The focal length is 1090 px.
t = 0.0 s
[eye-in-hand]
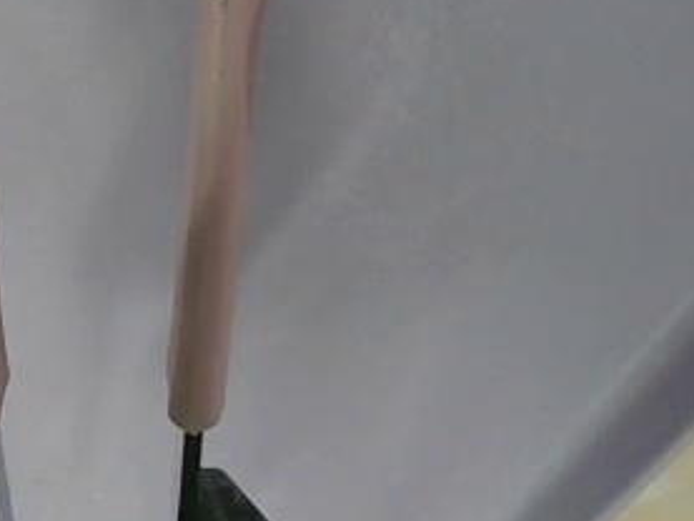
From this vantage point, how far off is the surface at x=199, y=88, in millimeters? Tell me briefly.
Approximately 156 millimeters.
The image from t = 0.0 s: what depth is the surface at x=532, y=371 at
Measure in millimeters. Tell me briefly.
Roughly 192 millimeters.
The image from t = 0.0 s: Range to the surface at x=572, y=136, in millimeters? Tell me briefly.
169 millimeters.
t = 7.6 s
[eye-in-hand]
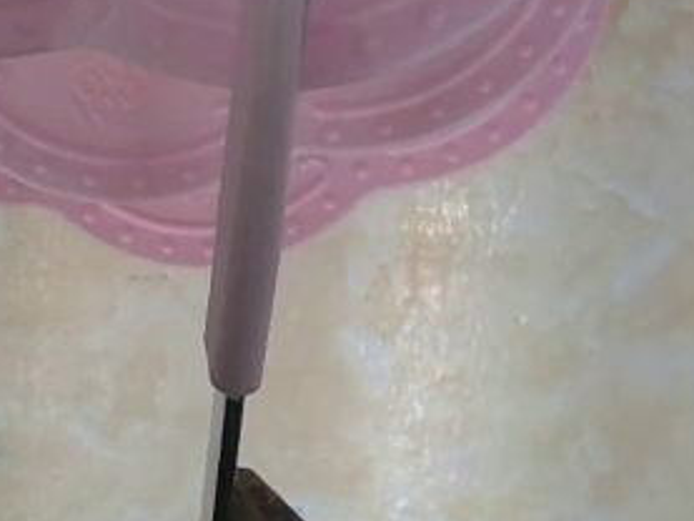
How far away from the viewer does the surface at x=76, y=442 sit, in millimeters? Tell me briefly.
Estimated at 347 millimeters.
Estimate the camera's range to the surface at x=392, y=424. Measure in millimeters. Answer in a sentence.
That's 358 millimeters.
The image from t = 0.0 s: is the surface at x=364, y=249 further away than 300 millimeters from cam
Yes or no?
no
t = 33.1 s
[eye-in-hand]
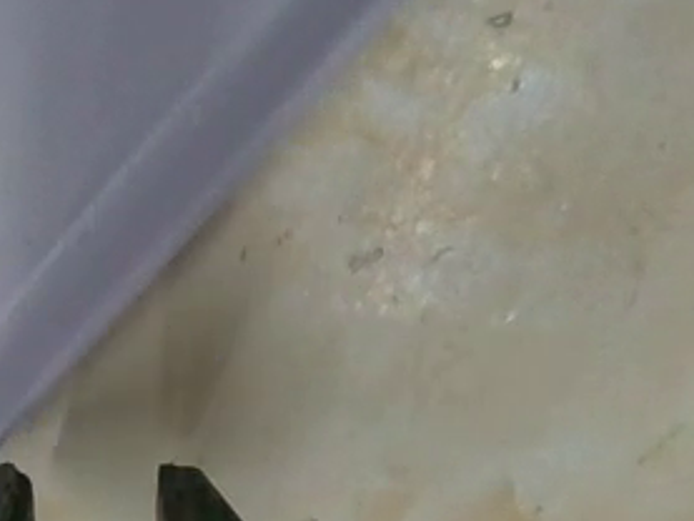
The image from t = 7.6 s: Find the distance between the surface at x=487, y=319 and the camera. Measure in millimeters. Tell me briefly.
Roughly 354 millimeters.
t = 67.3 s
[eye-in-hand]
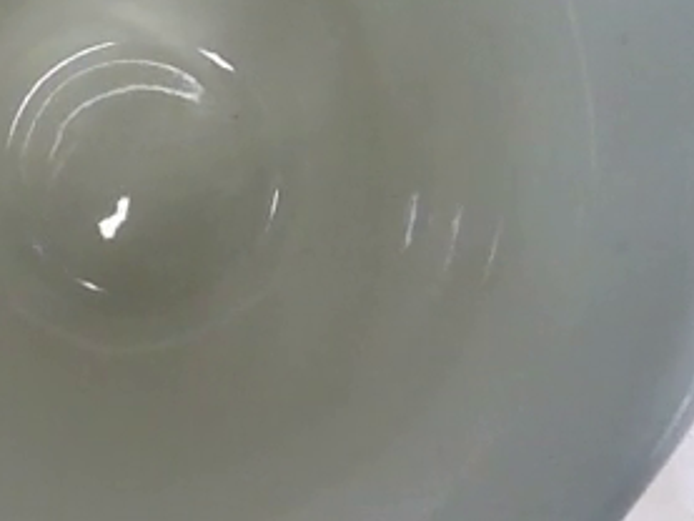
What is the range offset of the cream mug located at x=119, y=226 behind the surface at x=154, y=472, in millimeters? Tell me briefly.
39 millimeters.
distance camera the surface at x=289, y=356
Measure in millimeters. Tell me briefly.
98 millimeters or so.
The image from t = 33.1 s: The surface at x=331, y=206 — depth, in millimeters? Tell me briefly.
Looks like 143 millimeters.
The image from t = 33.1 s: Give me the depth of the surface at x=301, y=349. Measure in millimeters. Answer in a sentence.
It's about 150 millimeters away.
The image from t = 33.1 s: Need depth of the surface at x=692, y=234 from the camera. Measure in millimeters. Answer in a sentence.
That's 151 millimeters.
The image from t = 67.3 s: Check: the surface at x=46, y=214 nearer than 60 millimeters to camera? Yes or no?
no
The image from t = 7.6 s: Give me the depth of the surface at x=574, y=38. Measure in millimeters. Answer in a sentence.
The depth is 323 millimeters.
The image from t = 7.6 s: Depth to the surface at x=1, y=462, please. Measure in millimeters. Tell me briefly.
About 345 millimeters from the camera.
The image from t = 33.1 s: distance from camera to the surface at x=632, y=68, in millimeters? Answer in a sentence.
The camera is 141 millimeters from the surface at x=632, y=68.
